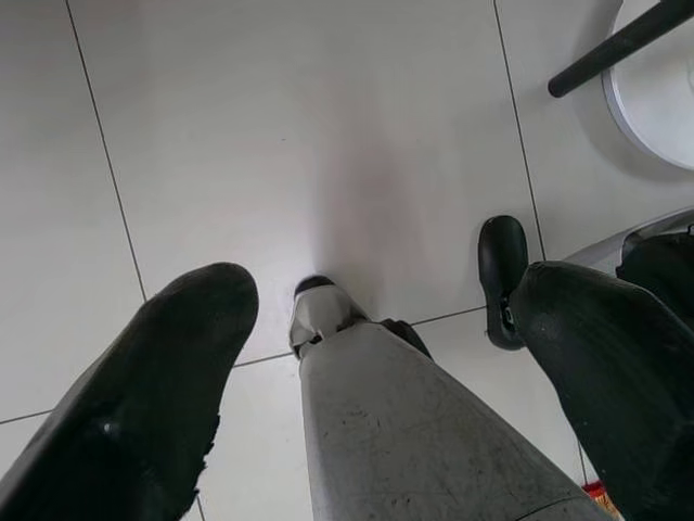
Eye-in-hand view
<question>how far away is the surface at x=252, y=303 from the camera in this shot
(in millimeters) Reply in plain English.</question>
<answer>The camera is 102 mm from the surface at x=252, y=303.</answer>
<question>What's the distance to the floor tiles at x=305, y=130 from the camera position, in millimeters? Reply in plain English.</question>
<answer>I'd estimate 611 mm.</answer>
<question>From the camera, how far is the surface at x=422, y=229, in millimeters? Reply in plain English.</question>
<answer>That's 628 mm.</answer>
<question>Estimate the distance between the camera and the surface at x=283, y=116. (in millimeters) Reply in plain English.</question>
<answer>Somewhere near 608 mm.</answer>
